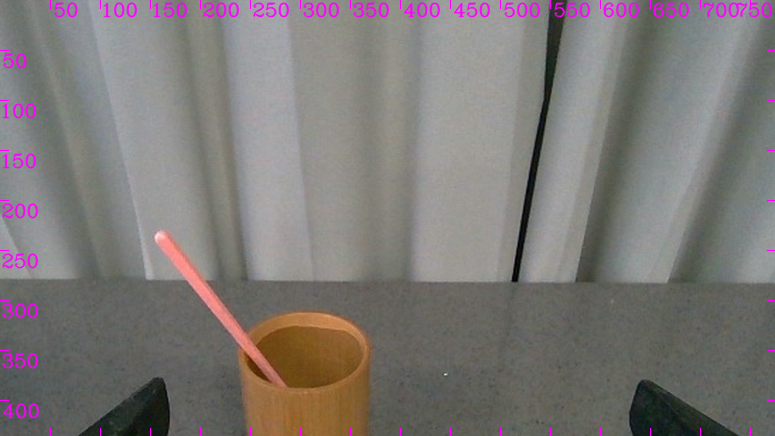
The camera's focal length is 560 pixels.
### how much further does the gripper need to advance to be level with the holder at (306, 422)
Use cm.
The holder at (306, 422): 16 cm.

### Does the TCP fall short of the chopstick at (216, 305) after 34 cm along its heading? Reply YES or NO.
NO

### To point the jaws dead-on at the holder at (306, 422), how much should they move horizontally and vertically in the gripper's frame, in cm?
You'd go 3 cm to the left and 17 cm down.

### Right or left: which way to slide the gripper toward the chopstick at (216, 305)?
left

